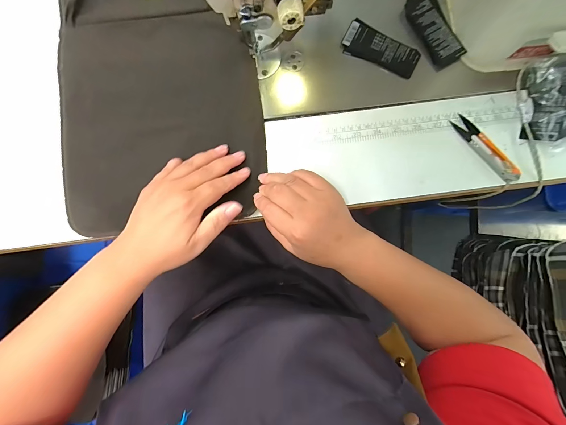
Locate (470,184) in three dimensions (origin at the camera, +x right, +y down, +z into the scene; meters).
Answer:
(0.227, -0.035, 0.308)

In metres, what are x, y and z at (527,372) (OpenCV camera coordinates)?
(0.227, 0.149, 0.236)

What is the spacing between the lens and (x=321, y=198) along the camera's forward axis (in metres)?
0.26

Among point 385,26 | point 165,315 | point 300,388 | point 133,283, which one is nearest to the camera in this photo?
point 300,388

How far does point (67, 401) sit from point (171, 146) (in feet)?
0.93

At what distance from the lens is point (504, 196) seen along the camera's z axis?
365 mm

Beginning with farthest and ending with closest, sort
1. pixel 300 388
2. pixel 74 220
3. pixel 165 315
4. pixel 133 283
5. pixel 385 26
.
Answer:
pixel 165 315, pixel 385 26, pixel 74 220, pixel 133 283, pixel 300 388

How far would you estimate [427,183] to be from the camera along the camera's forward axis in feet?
1.08

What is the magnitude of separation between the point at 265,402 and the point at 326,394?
5.1 centimetres

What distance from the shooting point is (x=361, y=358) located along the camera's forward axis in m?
0.25

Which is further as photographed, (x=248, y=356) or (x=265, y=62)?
(x=265, y=62)

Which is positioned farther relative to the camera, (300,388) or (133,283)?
(133,283)

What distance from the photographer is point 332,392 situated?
21.5 cm

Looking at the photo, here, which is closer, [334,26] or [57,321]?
[57,321]

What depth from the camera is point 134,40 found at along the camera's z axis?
0.32m

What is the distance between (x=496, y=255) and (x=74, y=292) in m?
0.58

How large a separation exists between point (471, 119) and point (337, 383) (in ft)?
1.12

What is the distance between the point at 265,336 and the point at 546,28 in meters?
0.44

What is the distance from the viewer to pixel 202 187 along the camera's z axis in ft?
0.88

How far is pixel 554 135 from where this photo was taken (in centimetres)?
29.8

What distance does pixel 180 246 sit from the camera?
0.25 m

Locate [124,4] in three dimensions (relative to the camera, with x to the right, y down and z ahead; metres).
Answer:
(-0.205, -0.268, 0.327)

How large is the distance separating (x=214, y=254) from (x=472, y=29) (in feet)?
1.67
